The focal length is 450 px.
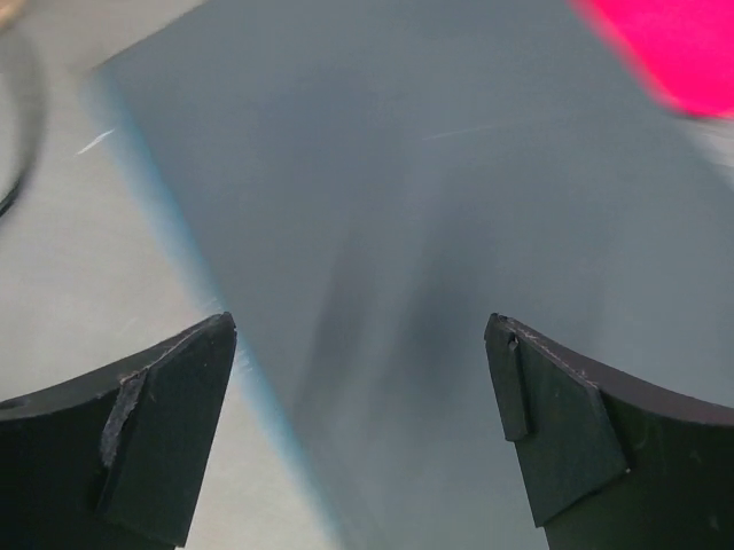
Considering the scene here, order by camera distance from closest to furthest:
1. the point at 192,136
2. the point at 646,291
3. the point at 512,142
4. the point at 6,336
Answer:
the point at 646,291 < the point at 512,142 < the point at 192,136 < the point at 6,336

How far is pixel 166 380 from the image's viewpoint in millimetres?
101

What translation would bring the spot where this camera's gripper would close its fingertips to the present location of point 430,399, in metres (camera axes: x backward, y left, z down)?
(-0.091, -0.036, 0.049)

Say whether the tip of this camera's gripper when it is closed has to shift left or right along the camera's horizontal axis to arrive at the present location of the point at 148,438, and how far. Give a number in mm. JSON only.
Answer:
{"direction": "left", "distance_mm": 43}

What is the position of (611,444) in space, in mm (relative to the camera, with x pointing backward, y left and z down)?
(-75, -41, 29)

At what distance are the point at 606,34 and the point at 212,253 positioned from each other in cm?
26.5

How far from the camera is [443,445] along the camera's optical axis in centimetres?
23.7

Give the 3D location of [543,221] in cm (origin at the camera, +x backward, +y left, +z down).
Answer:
(-24.8, -9.7, -2.9)

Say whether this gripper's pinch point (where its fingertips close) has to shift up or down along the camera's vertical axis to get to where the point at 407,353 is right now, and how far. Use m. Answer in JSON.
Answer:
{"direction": "down", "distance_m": 0.025}

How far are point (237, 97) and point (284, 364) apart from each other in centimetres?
16.9

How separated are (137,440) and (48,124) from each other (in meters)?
0.36

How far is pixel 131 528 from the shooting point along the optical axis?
0.284ft

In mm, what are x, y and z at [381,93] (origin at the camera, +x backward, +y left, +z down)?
(-271, -8, -110)

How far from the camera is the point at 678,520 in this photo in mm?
63

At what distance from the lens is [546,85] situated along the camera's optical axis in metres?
0.26

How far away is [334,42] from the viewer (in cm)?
28.0

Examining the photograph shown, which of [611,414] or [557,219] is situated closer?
[611,414]

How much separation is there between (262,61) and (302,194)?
94 mm

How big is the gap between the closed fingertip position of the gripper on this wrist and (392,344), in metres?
0.10

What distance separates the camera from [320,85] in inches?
10.89

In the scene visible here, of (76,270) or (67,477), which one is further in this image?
(76,270)

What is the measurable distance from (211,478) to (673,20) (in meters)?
0.42

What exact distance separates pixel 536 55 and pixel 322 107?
130 mm

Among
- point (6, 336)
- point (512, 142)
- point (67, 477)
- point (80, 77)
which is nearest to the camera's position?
point (67, 477)

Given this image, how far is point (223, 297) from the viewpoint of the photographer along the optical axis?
10.34 inches

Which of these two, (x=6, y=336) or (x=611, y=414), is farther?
(x=6, y=336)

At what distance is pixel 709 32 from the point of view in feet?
0.93
